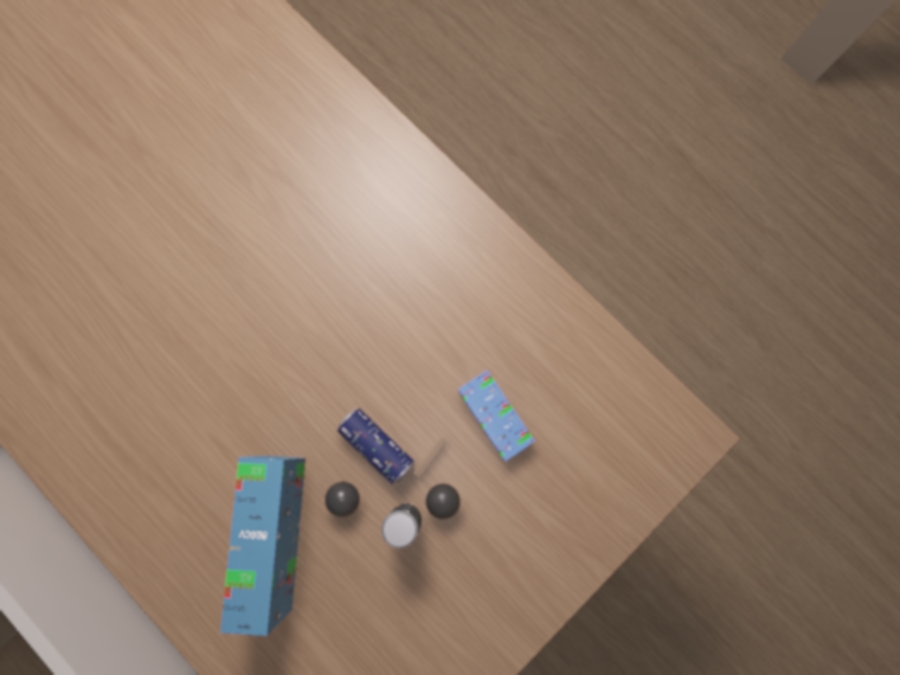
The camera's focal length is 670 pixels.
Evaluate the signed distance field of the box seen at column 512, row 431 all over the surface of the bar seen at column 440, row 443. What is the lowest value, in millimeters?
approximately 61 mm

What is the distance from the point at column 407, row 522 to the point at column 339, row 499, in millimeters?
approximately 138 mm

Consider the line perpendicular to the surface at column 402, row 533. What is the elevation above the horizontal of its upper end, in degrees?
approximately 90 degrees

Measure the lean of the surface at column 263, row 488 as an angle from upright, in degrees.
approximately 90 degrees

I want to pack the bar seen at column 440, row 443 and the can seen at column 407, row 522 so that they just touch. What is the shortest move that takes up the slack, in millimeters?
approximately 45 mm

